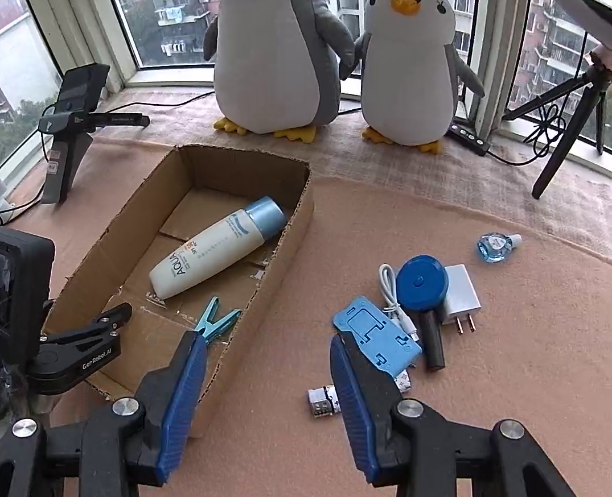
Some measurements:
what depth is pixel [220, 58] at
Reply in plain English.
Answer:
15.9 in, roughly.
What's the as-the-crow-flies distance from pixel [459, 318] to pixel [220, 58]? Reply in plain English.
Answer:
About 16.2 in apart.
Seen from the camera, which is farther off, pixel [64, 417] or pixel [56, 94]? Reply in plain English.
Answer:
Pixel [56, 94], it's more distant.
What depth does the camera see pixel [459, 318] at? Reply in plain English.
Answer:
Around 11.3 in.
Camera-to-pixel [495, 496] range? Reply in plain English.
Answer:
2.1 in from the camera.
Pixel [164, 330] nearer to the lens than pixel [395, 197]? True or false?
Answer:
true
What's the 3D distance pixel [56, 94] to pixel [164, 330]? Reply in plain English.
Answer:
About 23.8 in.
distance pixel [395, 197] and pixel [495, 496]
Reply in plain English.
Answer:
Close to 13.8 in.
